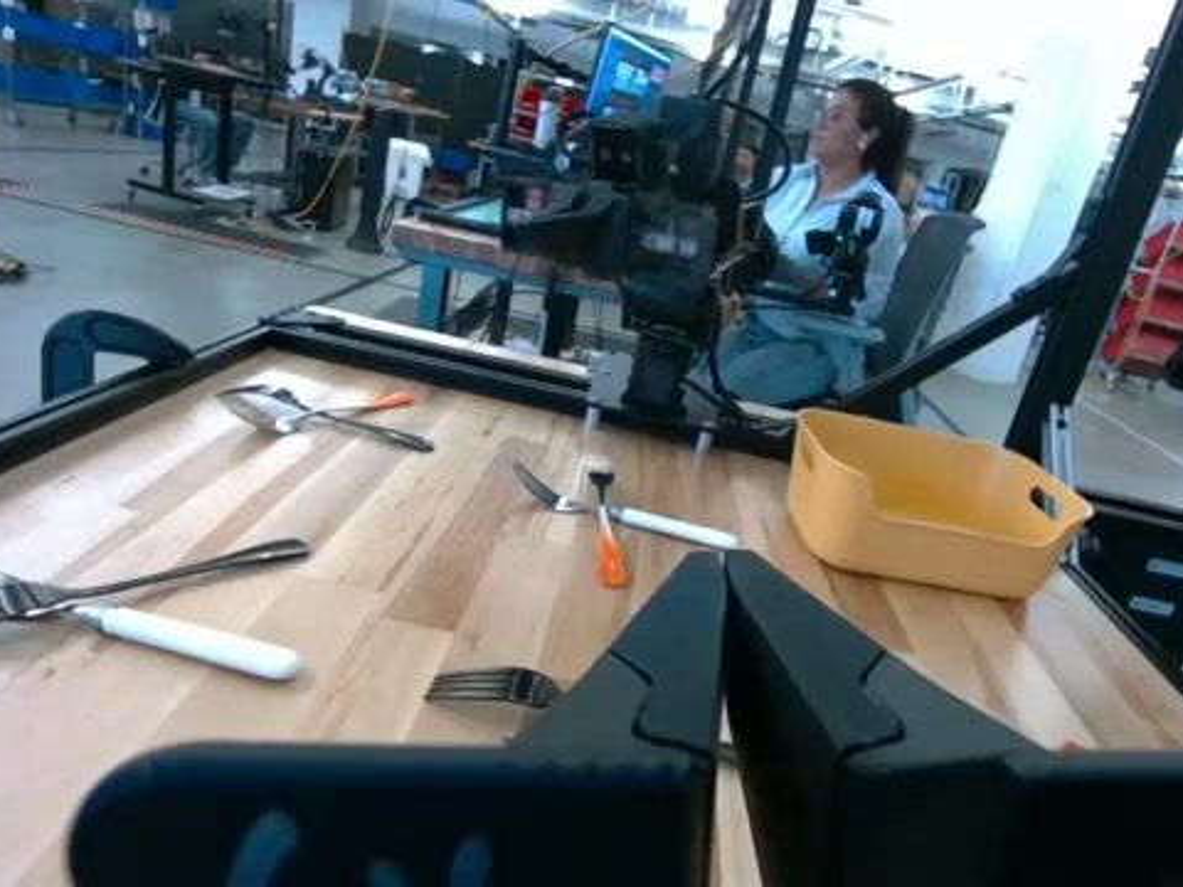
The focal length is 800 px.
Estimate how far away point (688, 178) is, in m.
0.62
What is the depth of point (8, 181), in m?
4.52
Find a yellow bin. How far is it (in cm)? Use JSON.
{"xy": [910, 496], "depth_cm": 68.4}
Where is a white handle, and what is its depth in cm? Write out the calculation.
Position in the image: (198, 641)
Opposite edges: (74, 608), (298, 669)
Size in the image = √((298 − 74)² + (669 − 608)²) = 232 px
Real size ≈ 10.4 cm
Depth = focal length × real size / size in the image = 800 × 10.4 / 232 = 35.9 cm
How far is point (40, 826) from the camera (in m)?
0.26
